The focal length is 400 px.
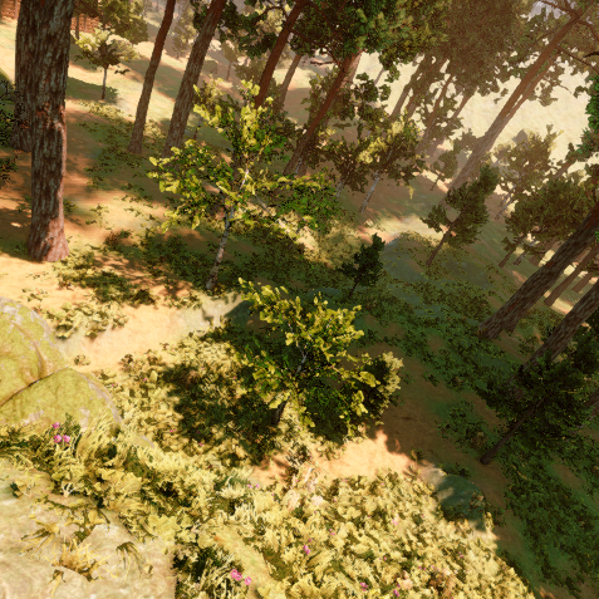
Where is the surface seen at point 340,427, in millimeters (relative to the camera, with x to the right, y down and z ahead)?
(1543, 4627, 14431)

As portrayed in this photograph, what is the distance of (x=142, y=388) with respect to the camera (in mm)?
13152

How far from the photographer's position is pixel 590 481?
15.8 metres

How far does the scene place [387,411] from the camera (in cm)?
1574

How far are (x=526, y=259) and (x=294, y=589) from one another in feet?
160

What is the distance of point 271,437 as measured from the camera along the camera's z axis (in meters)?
13.3

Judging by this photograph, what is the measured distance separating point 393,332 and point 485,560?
34.7 feet

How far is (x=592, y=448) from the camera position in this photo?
57.9ft

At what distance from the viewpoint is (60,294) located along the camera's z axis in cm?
1460

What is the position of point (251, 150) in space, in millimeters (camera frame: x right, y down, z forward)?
(-1791, -5794, 15761)

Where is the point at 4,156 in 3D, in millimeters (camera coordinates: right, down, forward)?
(-14030, -6852, 20331)

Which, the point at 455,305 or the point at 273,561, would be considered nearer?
the point at 273,561

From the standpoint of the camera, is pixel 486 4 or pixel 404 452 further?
pixel 486 4

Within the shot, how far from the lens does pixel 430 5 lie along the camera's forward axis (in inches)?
1178

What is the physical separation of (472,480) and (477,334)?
9.43 metres

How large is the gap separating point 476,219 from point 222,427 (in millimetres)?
25858

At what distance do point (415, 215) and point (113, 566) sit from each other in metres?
43.4

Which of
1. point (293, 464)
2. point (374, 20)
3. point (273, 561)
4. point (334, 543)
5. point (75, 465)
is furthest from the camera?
point (374, 20)

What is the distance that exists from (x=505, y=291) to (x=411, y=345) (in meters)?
16.7

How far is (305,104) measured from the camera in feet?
200

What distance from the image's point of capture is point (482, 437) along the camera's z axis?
16.0 metres

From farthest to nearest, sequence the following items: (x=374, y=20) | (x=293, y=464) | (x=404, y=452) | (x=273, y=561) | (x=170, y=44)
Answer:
1. (x=170, y=44)
2. (x=374, y=20)
3. (x=404, y=452)
4. (x=293, y=464)
5. (x=273, y=561)
